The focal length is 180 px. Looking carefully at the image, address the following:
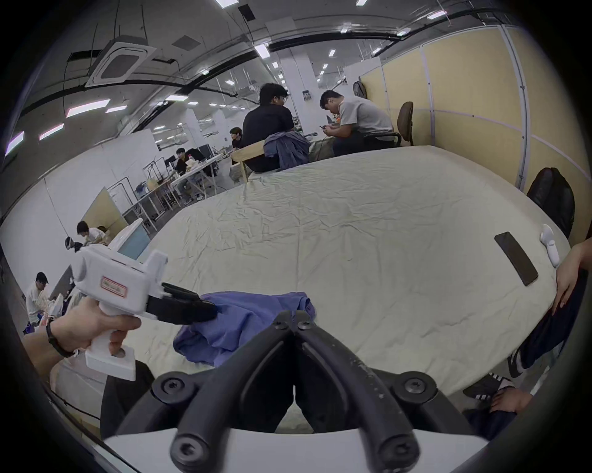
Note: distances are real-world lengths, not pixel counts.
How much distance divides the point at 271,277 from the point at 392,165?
74.1cm

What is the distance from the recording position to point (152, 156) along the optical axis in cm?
431.4

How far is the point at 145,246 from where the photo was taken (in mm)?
853

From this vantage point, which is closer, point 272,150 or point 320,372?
point 320,372

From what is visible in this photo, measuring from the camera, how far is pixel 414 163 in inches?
26.15

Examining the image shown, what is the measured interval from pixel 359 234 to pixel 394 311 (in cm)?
21.9

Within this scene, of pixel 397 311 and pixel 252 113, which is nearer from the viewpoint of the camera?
pixel 397 311

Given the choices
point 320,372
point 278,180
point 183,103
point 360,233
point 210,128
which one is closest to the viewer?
point 320,372

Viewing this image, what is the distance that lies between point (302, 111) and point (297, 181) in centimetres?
581.8

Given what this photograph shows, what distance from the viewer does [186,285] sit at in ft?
1.494

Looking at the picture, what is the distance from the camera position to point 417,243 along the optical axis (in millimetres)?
335

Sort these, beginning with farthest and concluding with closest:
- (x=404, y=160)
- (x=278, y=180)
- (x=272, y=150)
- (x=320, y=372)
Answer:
(x=272, y=150) > (x=278, y=180) > (x=404, y=160) > (x=320, y=372)

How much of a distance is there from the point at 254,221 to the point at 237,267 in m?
0.225

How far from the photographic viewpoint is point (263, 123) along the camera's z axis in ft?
3.626

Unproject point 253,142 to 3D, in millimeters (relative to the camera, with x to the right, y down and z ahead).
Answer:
(-311, -698, 1144)

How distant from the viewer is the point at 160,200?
3.903m

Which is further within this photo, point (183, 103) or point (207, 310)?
point (183, 103)

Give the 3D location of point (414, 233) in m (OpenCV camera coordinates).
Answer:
(0.284, -0.009, 0.359)

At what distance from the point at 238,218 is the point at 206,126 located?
25.343ft

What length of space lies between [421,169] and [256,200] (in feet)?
2.534

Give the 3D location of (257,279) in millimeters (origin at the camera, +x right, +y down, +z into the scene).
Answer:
(-91, 100, 403)

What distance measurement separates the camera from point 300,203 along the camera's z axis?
2.090ft

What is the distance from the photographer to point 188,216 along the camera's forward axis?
98.5 centimetres
